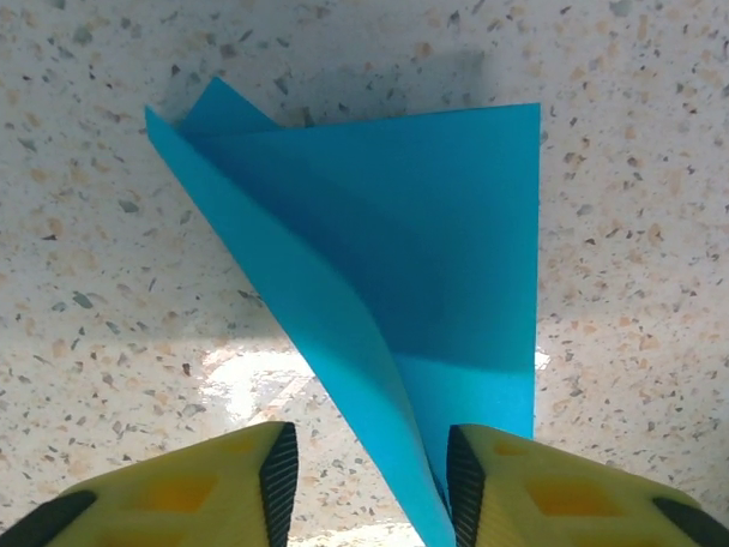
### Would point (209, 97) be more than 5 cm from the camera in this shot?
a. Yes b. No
a. Yes

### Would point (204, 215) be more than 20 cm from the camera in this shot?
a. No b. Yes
a. No

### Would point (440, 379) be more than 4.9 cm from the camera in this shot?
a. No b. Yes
b. Yes

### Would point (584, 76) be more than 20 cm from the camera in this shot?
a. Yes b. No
b. No

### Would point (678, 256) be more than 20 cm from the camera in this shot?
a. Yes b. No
b. No

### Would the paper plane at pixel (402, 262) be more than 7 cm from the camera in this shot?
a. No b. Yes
b. Yes

